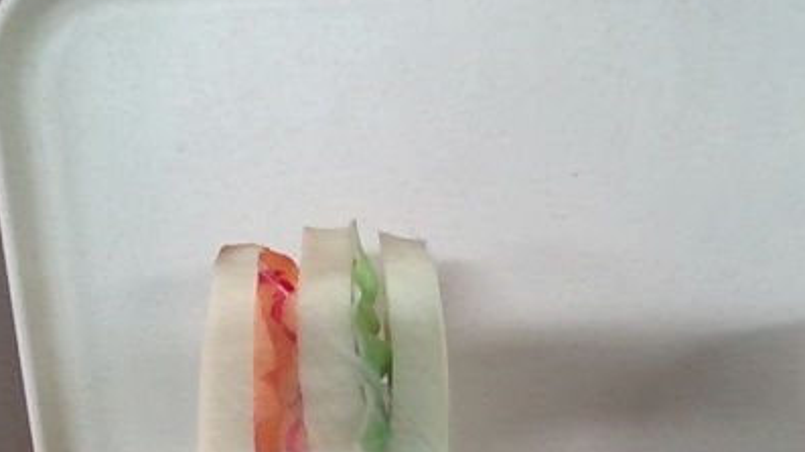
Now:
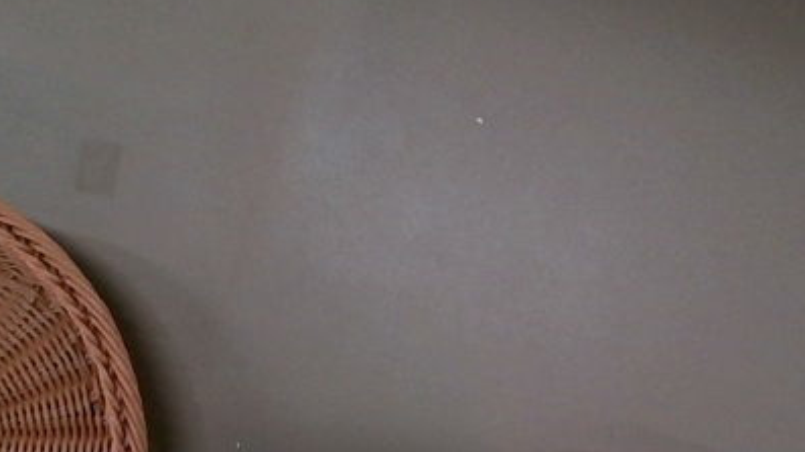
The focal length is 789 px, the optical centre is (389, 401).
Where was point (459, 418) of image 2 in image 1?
out of view
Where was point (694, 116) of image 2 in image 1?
out of view
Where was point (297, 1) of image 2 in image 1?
out of view
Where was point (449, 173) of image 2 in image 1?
out of view
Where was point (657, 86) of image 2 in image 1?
out of view
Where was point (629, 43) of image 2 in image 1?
out of view
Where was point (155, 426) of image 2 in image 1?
out of view
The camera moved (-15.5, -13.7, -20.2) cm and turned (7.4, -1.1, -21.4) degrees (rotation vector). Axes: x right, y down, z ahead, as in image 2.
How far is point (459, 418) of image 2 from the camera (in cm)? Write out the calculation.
Same point in image 1: out of view, so can't triangulate
Depth: about 43.3 cm
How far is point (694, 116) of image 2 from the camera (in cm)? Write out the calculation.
Same point in image 1: out of view, so can't triangulate
Depth: about 41.0 cm
